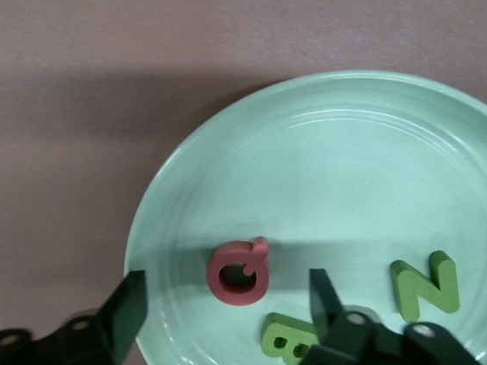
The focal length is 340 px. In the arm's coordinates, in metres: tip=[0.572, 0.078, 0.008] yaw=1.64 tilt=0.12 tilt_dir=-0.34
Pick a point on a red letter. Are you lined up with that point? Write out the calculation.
Red letter: at (239, 271)
Spot straight below the gripper: (227, 280)
Offset right in the image ≈ 0.005 m
Offset up in the image ≈ 0.003 m
Image right, in the arm's axes = (cos(yaw), sin(yaw)) = (cos(1.64), sin(1.64)) = (-0.069, 0.998)
Image up, in the arm's axes = (-sin(yaw), cos(yaw)) = (-0.998, -0.069)
Move = offset right · image right + offset up · image up = 0.005 · (-0.069, 0.998) + 0.003 · (-0.998, -0.069) = (-0.003, 0.005) m
Goal = tip + move = (0.572, 0.078) + (-0.003, 0.005) = (0.569, 0.083) m
Length of the move = √((-0.003)² + 0.005²) = 0.006 m
Lined up (within 0.02 m)? 0.006 < 0.02, so yes
